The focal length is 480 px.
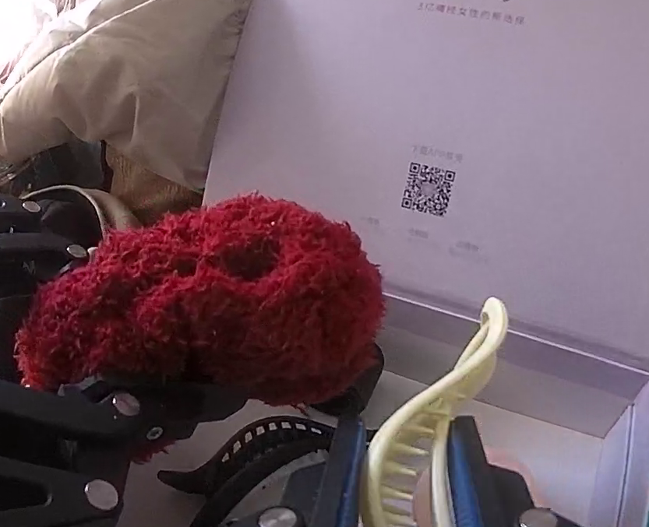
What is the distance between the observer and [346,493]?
0.082 meters

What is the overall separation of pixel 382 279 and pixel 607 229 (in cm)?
9.4

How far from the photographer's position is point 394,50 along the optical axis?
18.8 cm

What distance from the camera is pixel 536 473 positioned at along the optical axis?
0.181 metres

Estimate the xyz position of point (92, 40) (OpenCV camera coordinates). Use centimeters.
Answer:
(-12.0, -11.1, 20.1)

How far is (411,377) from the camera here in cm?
22.2

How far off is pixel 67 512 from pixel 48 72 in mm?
220

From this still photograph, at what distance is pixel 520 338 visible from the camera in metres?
0.175

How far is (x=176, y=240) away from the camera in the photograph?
126mm

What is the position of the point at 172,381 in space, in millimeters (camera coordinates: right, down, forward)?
(-40, 30, 118)

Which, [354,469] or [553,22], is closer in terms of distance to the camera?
[354,469]

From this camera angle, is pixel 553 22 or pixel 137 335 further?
pixel 553 22

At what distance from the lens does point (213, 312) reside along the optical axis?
0.376 feet

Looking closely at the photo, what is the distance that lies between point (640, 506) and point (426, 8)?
214 mm

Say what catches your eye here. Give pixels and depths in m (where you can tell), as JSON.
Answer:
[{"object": "box lid", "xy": [485, 37], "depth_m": 0.171}, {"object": "pale cream hair clip", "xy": [431, 465]}]

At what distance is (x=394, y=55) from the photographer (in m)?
0.188

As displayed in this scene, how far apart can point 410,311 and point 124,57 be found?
18.3 centimetres
